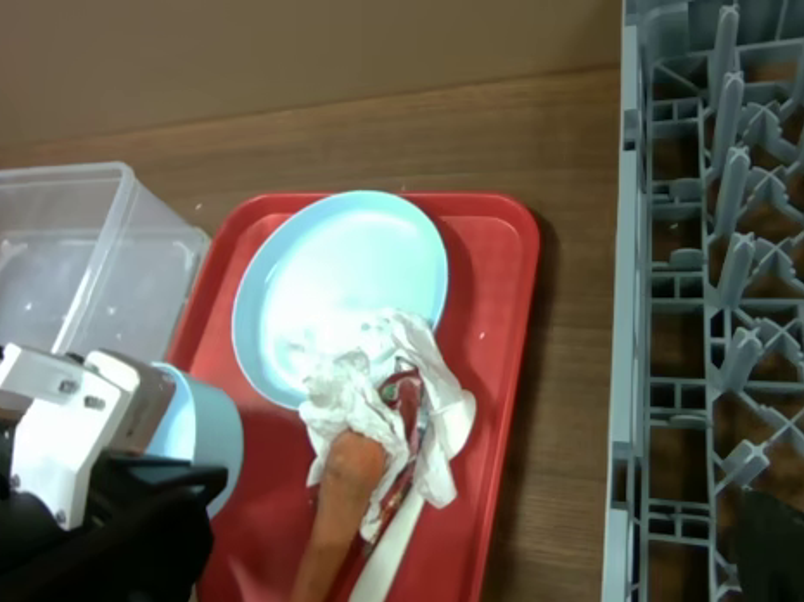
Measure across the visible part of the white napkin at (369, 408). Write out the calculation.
True size ≈ 11.3 cm
Endpoints: (337, 357), (431, 504)
Apparent size = √((431 - 337)² + (504 - 357)²) = 174 px
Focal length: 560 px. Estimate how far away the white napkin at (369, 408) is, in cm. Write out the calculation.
Depth = focal length · true size / apparent size = 560 · 11.3 / 174 = 36.4 cm
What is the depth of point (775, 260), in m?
0.334
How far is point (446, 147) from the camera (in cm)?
48.4
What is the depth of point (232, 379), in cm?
45.4
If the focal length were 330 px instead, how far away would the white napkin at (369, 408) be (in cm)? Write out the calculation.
Depth = focal length · true size / apparent size = 330 · 11.3 / 174 = 21.4 cm
